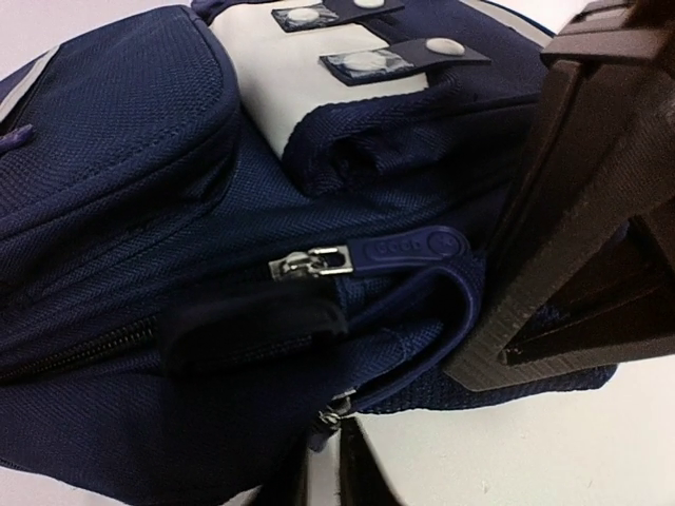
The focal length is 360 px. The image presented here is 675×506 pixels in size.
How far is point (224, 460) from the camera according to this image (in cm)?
7.8

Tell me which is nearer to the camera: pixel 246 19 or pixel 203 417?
pixel 203 417

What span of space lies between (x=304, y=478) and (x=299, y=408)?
0.017 m

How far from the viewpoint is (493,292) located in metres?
0.069

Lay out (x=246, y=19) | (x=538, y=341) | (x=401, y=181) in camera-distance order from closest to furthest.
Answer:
(x=538, y=341) < (x=401, y=181) < (x=246, y=19)

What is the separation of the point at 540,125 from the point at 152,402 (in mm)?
113

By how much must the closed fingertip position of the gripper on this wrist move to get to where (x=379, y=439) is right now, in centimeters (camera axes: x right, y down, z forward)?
(2.2, 3.2, 4.7)

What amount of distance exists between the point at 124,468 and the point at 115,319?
1.66 inches

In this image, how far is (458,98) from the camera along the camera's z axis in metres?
0.094

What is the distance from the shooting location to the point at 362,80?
0.096 meters

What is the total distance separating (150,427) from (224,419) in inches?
0.81

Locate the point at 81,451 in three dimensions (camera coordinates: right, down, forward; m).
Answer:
(-0.069, 0.058, 0.073)

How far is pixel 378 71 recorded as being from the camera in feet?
0.324

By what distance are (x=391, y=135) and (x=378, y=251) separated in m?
0.031

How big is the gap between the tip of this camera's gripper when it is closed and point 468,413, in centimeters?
8.4

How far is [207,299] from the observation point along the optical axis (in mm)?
77

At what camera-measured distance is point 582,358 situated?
6.5 cm

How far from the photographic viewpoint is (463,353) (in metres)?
0.077

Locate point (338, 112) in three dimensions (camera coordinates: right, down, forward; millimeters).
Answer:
(2, -33, 84)

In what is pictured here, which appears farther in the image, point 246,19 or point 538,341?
point 246,19

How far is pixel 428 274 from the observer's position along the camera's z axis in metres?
0.077

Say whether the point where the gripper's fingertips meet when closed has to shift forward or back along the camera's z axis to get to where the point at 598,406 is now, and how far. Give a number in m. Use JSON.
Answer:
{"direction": "forward", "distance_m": 0.038}

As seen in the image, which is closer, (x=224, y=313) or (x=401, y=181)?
(x=224, y=313)

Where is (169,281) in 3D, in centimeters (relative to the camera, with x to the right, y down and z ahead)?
(-4.1, 0.9, 8.7)

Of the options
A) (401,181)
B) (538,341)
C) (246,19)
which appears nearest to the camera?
(538,341)

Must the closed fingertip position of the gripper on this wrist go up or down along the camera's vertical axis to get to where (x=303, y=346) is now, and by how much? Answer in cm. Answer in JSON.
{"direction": "up", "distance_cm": 2.9}

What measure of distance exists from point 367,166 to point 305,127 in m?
0.019
